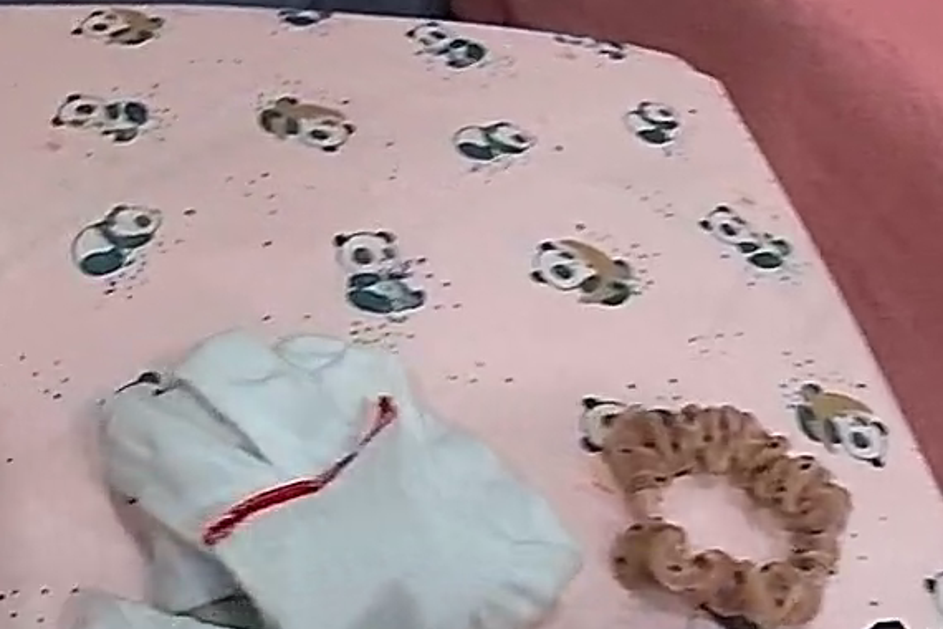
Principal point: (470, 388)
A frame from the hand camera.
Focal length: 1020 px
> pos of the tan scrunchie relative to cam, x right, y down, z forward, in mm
[41, 24, 287]
